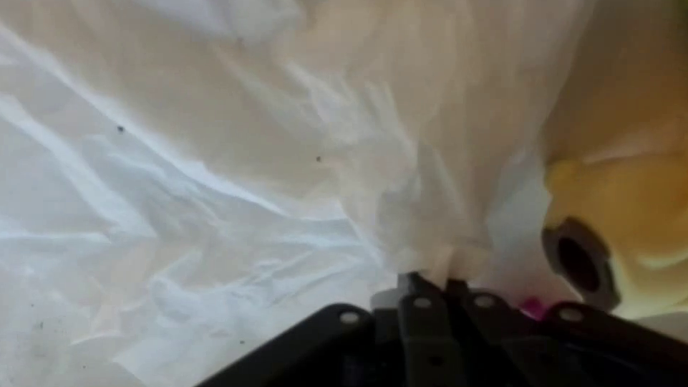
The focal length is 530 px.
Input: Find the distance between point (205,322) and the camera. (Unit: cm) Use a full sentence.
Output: The z-distance from the camera to point (205,322) is 20.0 centimeters.
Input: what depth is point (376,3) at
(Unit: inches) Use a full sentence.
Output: Looking through the camera, point (376,3) is about 5.7 inches away.
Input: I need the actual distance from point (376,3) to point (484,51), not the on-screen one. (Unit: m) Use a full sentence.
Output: Between point (376,3) and point (484,51), the distance is 0.035 meters.
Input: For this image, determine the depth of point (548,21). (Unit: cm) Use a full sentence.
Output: From the lens, point (548,21) is about 15.2 centimeters away.
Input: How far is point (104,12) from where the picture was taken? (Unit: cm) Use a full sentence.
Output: Looking through the camera, point (104,12) is about 13.5 centimeters away.
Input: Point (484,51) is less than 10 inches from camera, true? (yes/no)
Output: yes
